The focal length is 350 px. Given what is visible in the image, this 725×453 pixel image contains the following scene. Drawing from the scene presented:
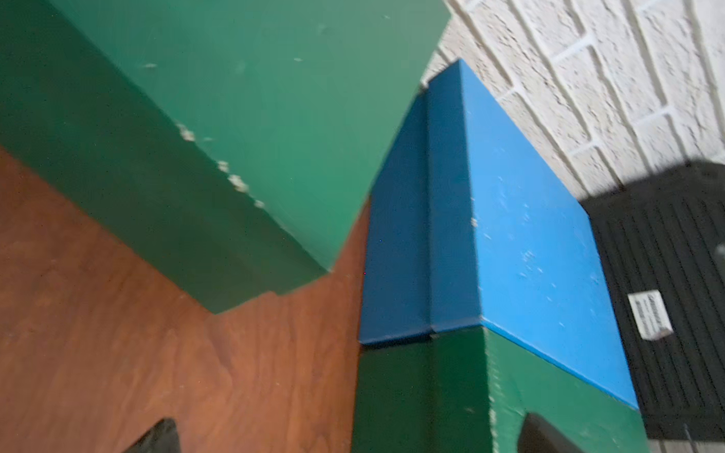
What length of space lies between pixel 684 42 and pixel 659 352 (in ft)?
1.363

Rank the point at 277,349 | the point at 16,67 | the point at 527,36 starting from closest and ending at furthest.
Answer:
the point at 16,67, the point at 277,349, the point at 527,36

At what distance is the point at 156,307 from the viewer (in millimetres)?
198

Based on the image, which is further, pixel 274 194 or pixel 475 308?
pixel 475 308

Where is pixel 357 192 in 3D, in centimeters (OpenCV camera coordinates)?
(-0.3, -1.5, 16.4)

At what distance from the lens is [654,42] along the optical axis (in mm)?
434

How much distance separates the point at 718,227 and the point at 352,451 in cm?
62.4

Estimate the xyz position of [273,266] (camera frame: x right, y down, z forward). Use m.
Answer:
(-0.039, 0.016, 0.150)

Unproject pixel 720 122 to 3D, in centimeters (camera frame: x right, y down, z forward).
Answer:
(51.6, -14.1, 51.4)

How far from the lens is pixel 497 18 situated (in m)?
0.428

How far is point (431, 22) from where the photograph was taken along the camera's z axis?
305mm

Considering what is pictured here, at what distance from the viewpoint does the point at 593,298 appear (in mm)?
409

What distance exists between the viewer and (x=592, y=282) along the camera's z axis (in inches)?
16.91

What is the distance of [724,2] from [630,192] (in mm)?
296

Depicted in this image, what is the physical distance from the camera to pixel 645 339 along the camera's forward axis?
564mm

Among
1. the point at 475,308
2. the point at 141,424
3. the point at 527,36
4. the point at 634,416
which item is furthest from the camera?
the point at 527,36

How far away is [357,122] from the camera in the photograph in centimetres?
18.1

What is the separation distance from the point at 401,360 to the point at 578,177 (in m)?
0.555

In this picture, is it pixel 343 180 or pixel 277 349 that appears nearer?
pixel 343 180

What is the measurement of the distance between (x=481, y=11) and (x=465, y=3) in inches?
0.88

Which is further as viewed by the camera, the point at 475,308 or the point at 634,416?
the point at 634,416

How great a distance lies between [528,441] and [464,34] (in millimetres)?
462

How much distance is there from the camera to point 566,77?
0.487m
